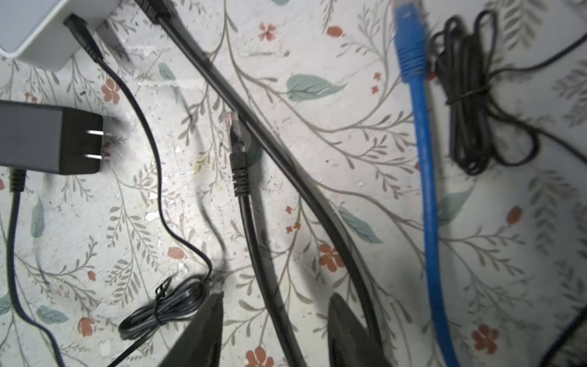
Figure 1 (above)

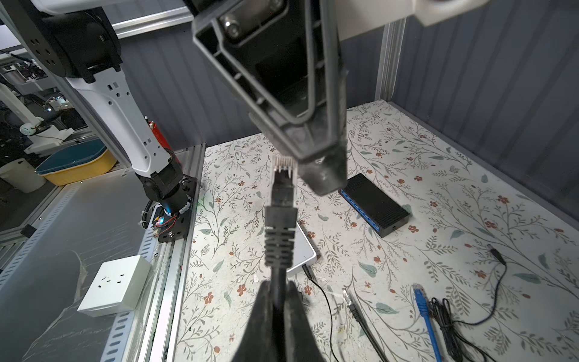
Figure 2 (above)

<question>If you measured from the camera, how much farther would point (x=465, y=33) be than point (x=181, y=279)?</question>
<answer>68 mm.</answer>
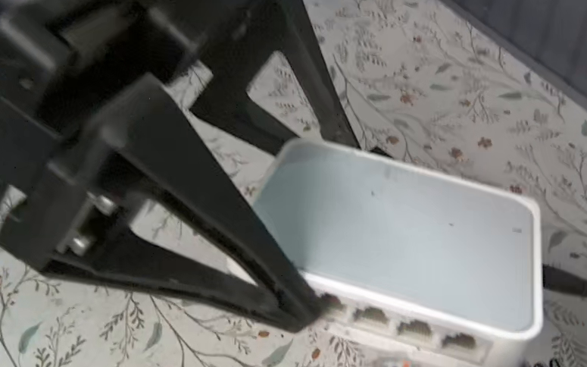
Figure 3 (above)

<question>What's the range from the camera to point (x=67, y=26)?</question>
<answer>136 mm.</answer>
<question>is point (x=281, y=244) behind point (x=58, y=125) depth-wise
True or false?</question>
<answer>True.</answer>
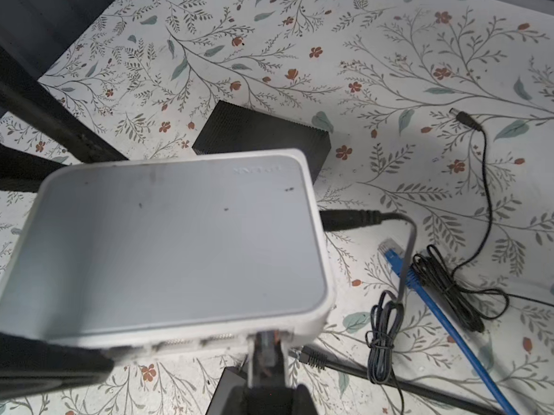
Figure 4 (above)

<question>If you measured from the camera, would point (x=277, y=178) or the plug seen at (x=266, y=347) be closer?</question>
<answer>The plug seen at (x=266, y=347).</answer>
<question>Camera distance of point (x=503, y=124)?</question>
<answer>311 mm.</answer>
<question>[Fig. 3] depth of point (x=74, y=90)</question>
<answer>148 mm.</answer>
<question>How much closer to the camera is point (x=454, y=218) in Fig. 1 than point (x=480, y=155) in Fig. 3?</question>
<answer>421 mm.</answer>
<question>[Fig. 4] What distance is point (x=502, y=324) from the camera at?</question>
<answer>249 mm.</answer>
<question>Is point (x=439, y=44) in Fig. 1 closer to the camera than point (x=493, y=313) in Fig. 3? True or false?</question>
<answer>True.</answer>
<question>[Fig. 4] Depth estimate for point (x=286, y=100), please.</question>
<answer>385 mm.</answer>
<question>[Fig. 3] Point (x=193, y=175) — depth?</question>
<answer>135 mm.</answer>
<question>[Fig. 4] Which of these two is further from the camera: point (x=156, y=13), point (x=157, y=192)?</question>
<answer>Point (x=156, y=13).</answer>
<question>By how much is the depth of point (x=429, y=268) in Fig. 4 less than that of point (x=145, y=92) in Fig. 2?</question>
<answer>400 mm.</answer>
